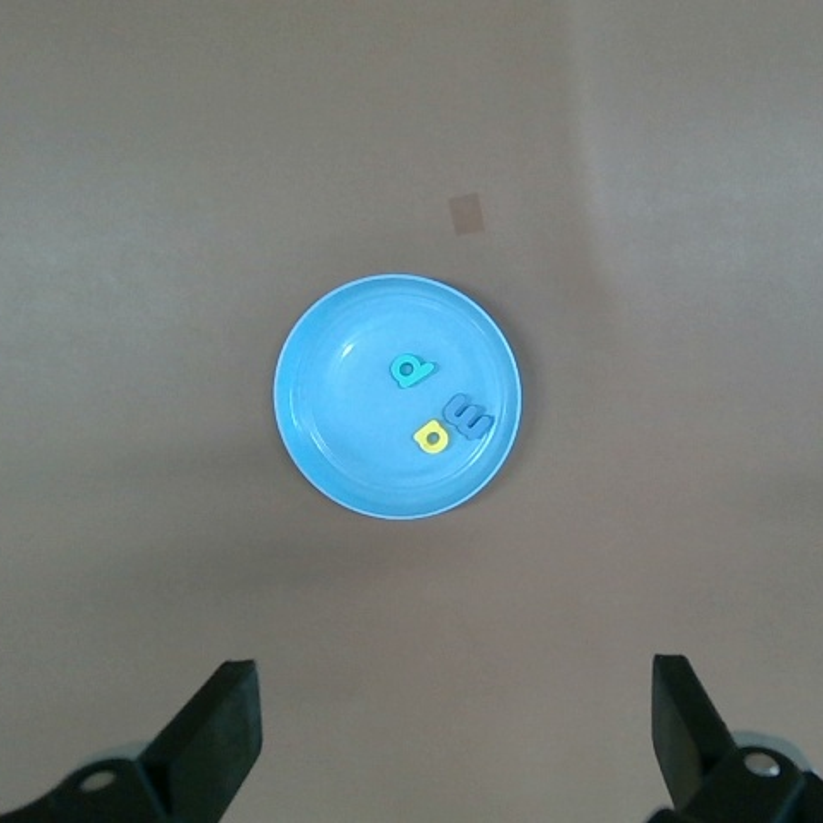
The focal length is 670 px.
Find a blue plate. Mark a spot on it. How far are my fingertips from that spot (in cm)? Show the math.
Where the fingertips would meet: at (459, 670), depth ≈ 16.4 cm
Blue plate: at (398, 386), depth ≈ 55.2 cm
Ahead = object depth - fingertip depth = 55.2 - 16.4 = 38.8 cm
Right of the fingertips ≈ -7.4 cm
Down from the fingertips ≈ -8.9 cm
Straight-line distance = √(ahead² + right² + down²) = √(38.8² + (-7.4)² + (-8.9)²) = 40.5 cm
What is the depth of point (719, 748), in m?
0.11
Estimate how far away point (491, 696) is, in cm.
60.1
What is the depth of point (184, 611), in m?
0.59
